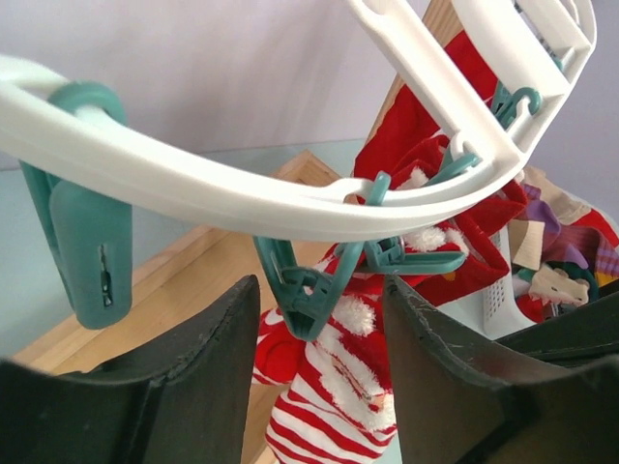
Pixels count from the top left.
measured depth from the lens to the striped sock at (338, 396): 21.9 centimetres.
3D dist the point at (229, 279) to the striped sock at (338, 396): 33.6 centimetres.
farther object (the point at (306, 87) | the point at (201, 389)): The point at (306, 87).
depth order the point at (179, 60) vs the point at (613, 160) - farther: The point at (613, 160).
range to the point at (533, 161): 87.9 centimetres.
